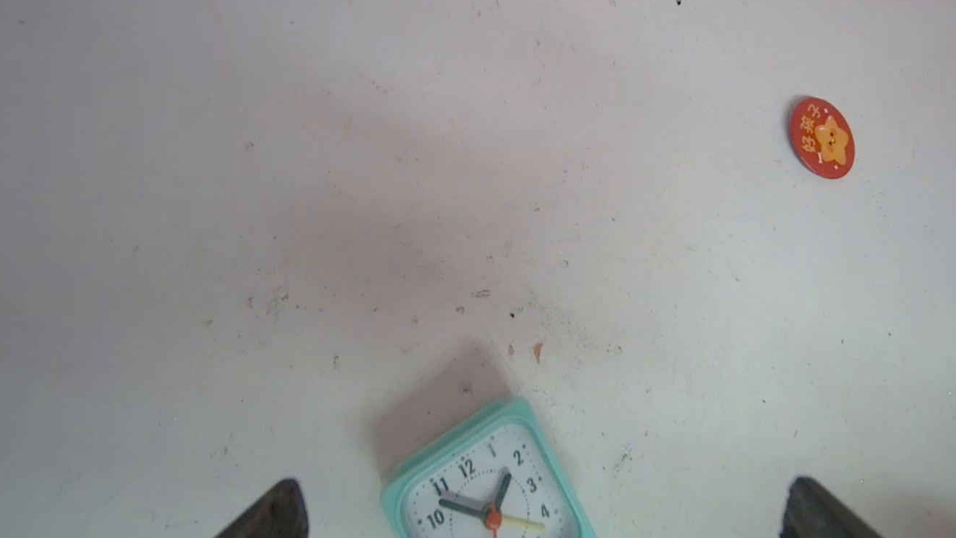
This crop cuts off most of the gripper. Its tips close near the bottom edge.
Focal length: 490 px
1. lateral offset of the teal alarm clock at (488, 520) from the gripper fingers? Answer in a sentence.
Compared with the fingertips, the teal alarm clock at (488, 520) sits off to the side by 1.8 cm left.
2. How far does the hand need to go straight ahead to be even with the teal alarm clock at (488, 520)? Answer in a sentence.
The forward distance from the fingertips along the approach axis to the teal alarm clock at (488, 520) is 4.9 cm.
